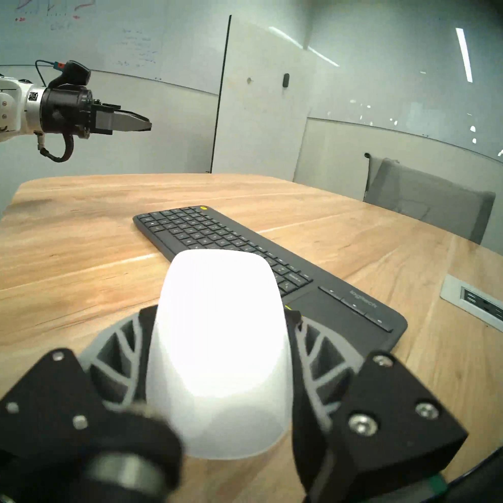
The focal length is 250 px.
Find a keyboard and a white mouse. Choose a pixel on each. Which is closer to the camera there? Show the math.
Keyboard: pixel (310, 290), depth: about 23.9 cm
White mouse: pixel (220, 383), depth: about 7.9 cm
Comparison: 7.9 < 23.9
Closer to the camera: white mouse
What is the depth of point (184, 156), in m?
2.19
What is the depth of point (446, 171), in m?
1.85
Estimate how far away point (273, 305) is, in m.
0.10
